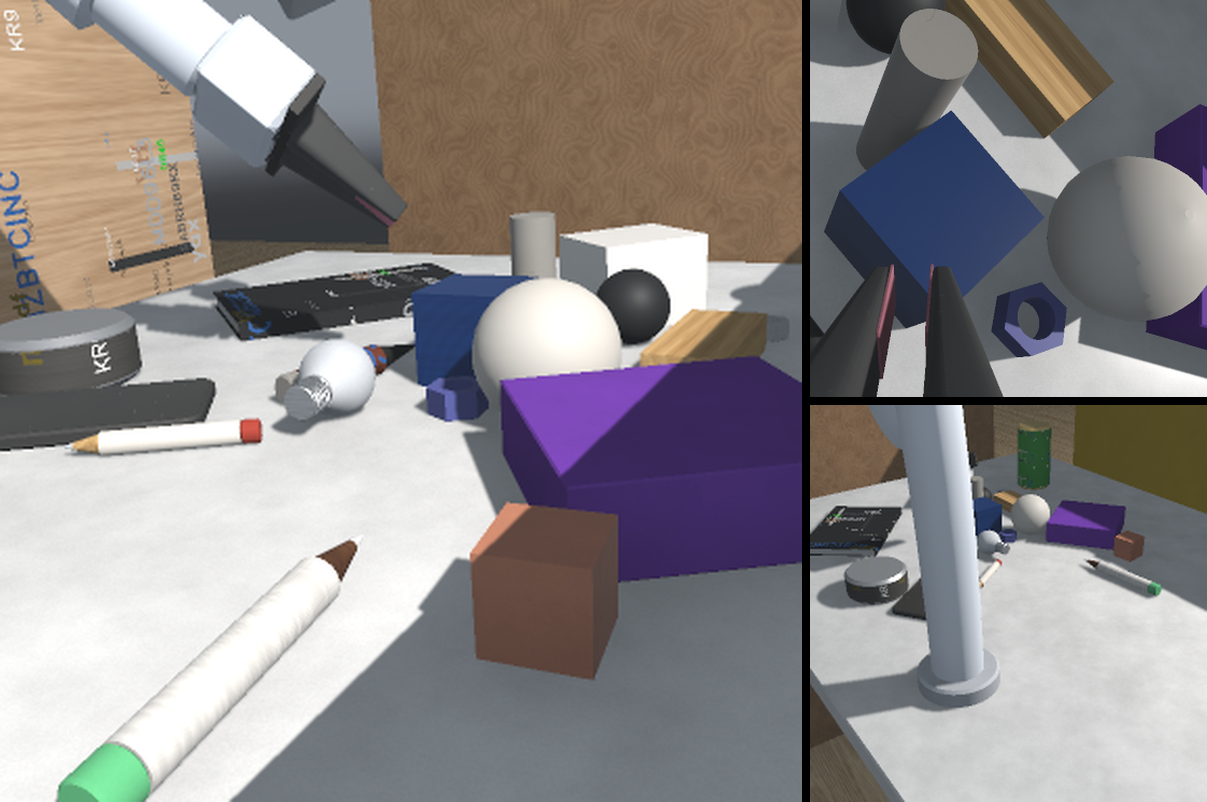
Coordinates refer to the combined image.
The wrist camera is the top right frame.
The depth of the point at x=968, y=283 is 15.8 centimeters.
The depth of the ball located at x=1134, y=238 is 18.0 centimeters.
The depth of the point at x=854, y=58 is 22.2 centimeters.
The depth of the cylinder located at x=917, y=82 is 14.5 centimeters.
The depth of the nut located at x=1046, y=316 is 21.4 centimeters.
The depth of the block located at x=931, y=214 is 16.0 centimeters.
